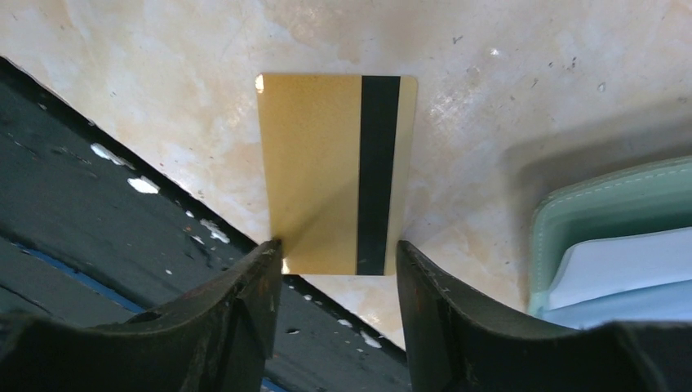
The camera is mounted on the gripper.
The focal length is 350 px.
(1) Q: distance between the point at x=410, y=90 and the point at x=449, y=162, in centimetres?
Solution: 3.1 centimetres
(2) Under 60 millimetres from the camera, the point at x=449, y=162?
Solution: no
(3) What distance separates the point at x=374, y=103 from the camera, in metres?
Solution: 0.120 metres
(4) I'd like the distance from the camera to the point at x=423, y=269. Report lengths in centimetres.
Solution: 10.6 centimetres
